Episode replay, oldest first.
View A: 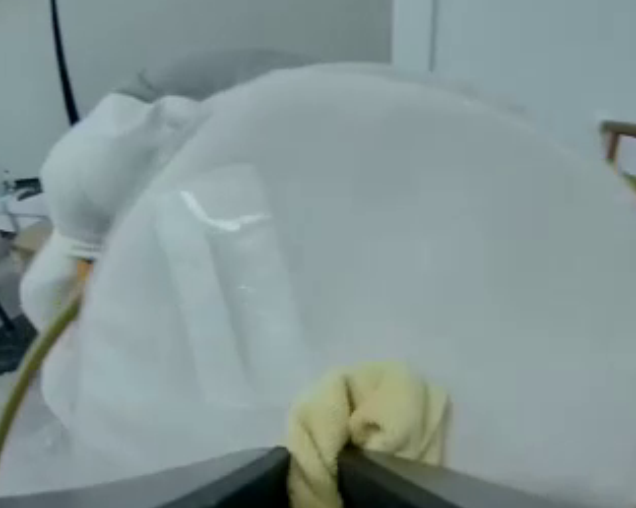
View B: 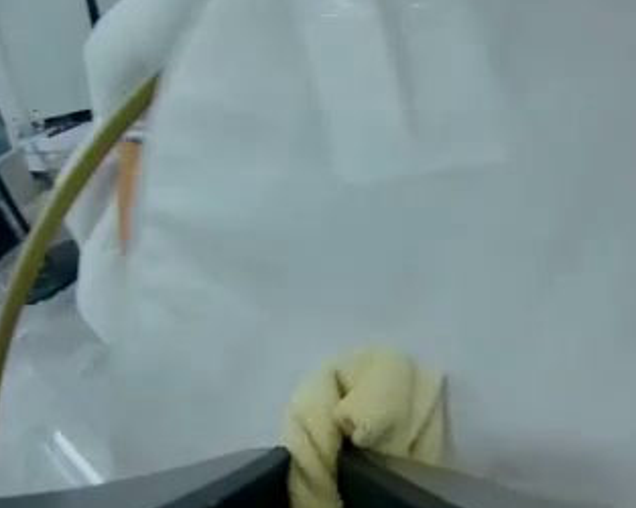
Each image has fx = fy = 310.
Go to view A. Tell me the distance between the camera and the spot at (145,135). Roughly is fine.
It's roughly 11 in from the lens.
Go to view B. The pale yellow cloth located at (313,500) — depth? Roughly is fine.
Around 3 in.
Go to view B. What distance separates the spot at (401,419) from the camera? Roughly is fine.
Depth: 4 in.
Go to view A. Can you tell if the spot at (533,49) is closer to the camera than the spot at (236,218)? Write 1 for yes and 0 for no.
0
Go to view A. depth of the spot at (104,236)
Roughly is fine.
It's about 15 in away.
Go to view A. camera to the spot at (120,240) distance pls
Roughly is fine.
6 in, roughly.
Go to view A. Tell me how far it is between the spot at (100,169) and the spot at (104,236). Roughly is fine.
I'd say 4 in.
